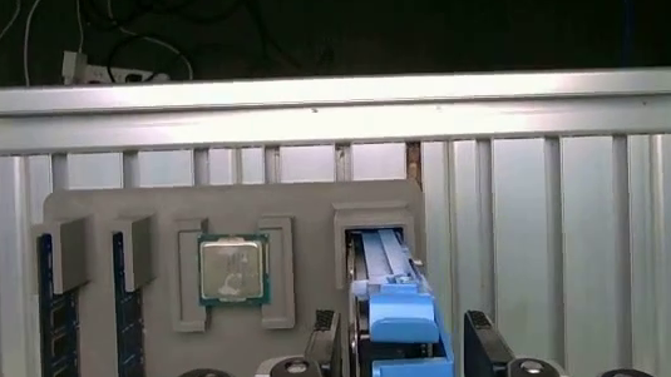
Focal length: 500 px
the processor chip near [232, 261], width Roughly 3.4 centimetres.
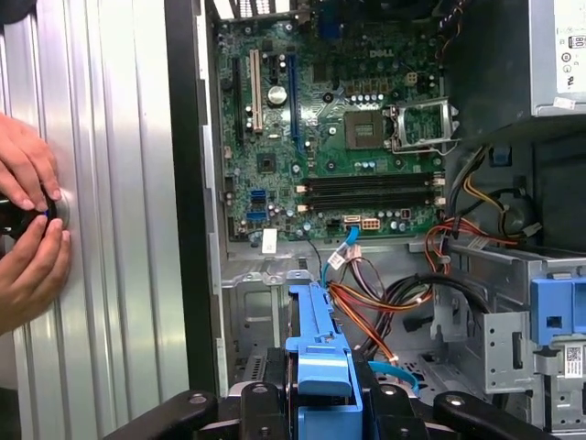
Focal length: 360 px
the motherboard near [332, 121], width Roughly 24.7 centimetres.
